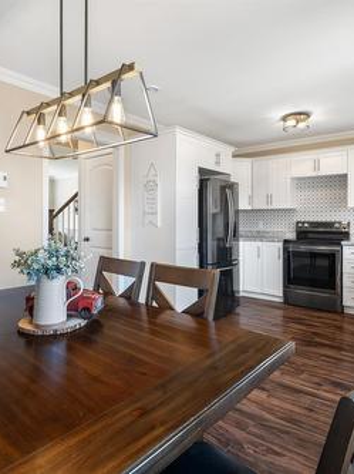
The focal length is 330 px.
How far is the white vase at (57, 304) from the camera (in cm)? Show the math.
Edge pixels: (34, 293), (82, 293)
Physical size ≈ 19.7 cm
Apparent size = 82 - 34 = 48 px
Depth = focal length · physical size / apparent size = 330 · 19.7 / 48 = 135.4 cm
